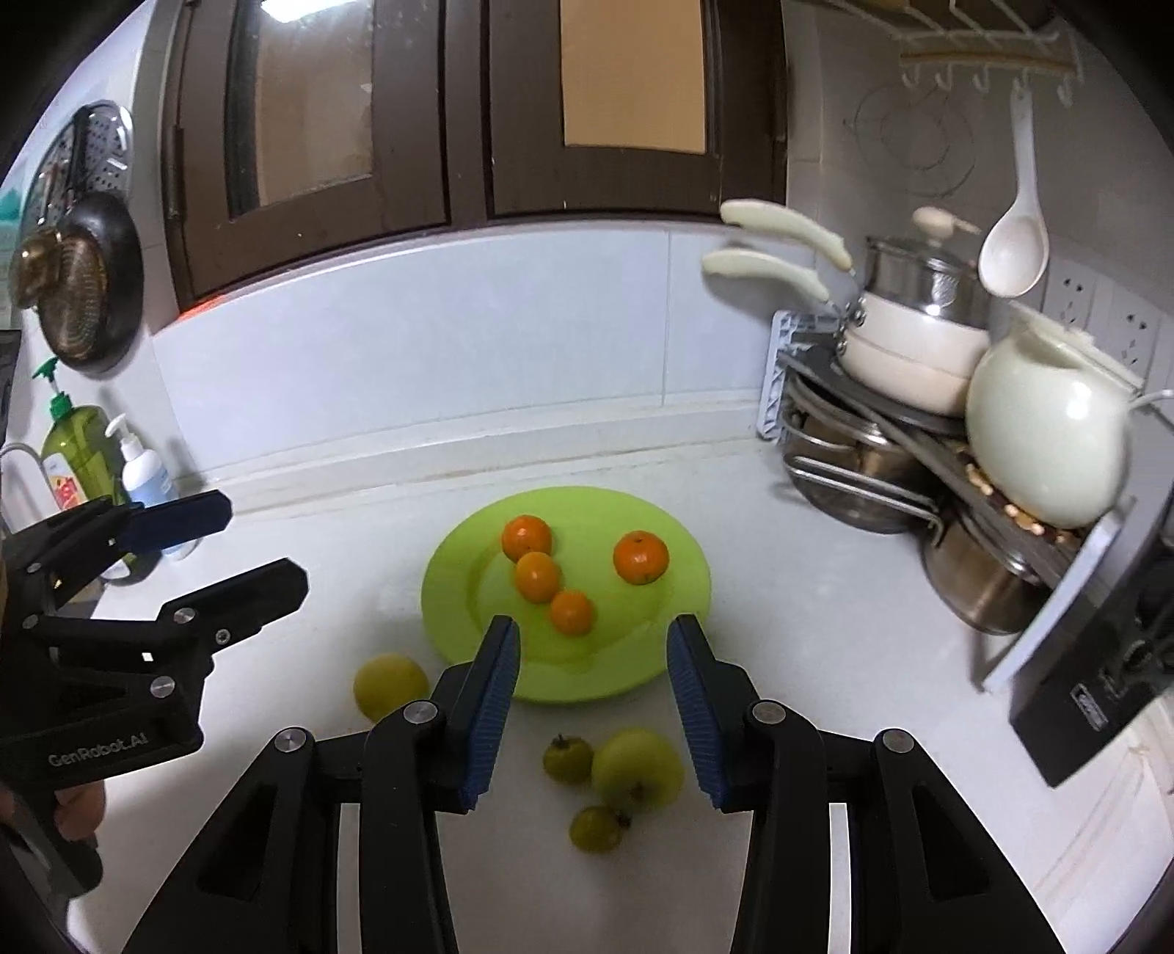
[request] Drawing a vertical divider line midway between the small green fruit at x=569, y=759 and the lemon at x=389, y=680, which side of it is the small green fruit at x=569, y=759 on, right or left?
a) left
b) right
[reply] b)
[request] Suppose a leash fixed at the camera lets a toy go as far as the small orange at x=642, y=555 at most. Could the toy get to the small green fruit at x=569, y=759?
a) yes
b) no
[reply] a)
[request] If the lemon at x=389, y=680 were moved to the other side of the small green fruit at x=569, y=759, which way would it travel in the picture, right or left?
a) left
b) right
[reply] b)
